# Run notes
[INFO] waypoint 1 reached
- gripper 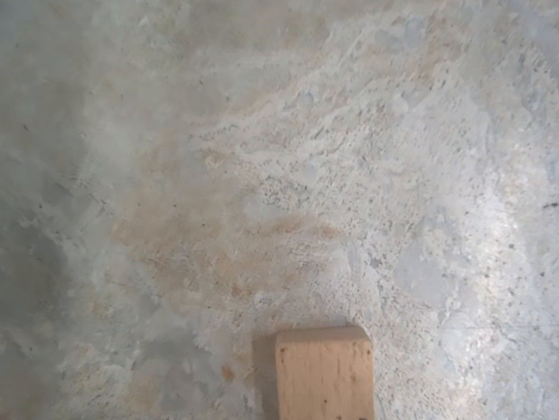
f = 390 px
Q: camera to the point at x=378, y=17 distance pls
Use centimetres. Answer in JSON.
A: {"value_cm": 12.7}
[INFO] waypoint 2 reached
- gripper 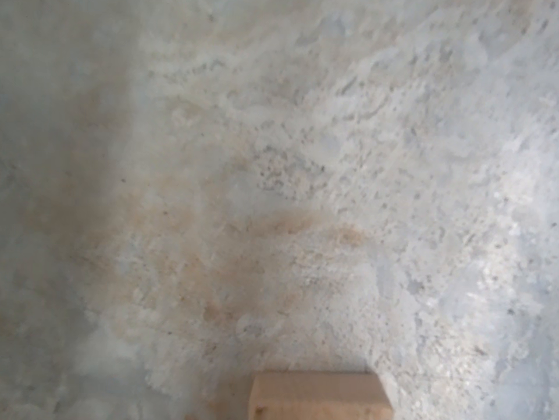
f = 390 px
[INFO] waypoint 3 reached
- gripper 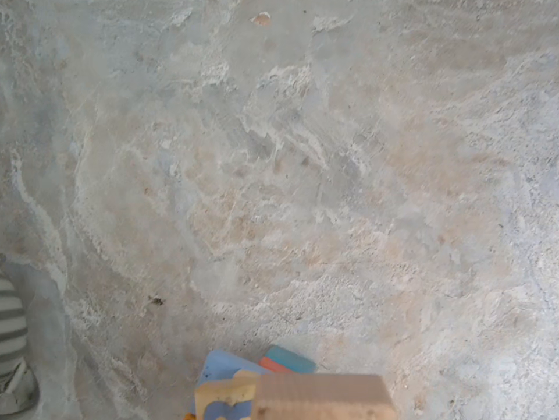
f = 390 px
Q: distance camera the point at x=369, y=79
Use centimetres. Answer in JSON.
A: {"value_cm": 25.2}
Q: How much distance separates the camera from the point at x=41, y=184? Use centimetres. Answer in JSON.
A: {"value_cm": 27.6}
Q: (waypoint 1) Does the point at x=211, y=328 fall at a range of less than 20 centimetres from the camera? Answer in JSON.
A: {"value": true}
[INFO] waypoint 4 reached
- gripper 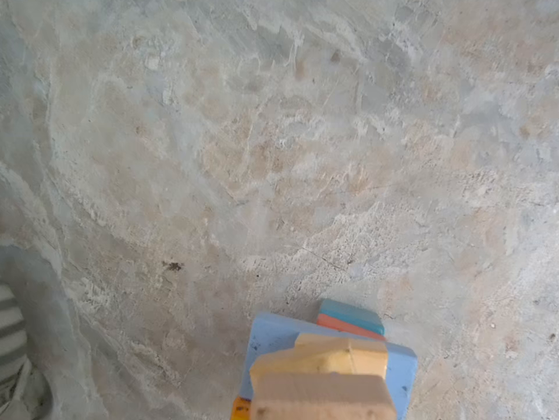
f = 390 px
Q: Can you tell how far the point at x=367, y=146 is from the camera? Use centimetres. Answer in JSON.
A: {"value_cm": 19.3}
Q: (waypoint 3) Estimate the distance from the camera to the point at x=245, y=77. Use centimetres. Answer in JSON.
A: {"value_cm": 26.5}
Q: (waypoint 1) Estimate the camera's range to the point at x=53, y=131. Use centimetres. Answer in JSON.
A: {"value_cm": 13.1}
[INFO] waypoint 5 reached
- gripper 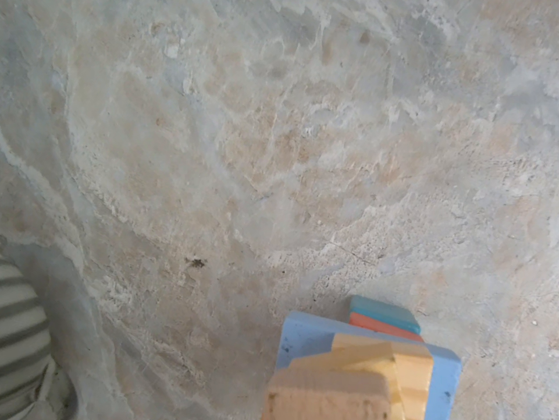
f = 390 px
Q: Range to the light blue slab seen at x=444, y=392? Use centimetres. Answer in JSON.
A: {"value_cm": 11.7}
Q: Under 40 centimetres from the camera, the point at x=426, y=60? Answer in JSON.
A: {"value": true}
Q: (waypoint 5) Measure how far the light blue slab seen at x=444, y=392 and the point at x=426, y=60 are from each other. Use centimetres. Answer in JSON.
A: {"value_cm": 13.2}
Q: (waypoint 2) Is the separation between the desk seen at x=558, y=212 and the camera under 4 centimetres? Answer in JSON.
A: {"value": false}
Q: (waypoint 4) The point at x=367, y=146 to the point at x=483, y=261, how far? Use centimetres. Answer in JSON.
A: {"value_cm": 7.7}
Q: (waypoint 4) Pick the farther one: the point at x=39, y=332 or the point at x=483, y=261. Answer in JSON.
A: {"value": "point at x=39, y=332"}
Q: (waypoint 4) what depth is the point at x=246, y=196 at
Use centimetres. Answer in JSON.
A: {"value_cm": 20.2}
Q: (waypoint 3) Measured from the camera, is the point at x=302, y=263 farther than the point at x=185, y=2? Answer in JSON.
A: {"value": false}
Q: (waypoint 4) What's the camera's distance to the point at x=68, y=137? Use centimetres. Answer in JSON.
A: {"value_cm": 22.0}
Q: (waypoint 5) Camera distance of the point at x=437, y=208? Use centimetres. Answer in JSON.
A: {"value_cm": 17.6}
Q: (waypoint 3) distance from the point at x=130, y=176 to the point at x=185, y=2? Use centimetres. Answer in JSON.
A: {"value_cm": 10.8}
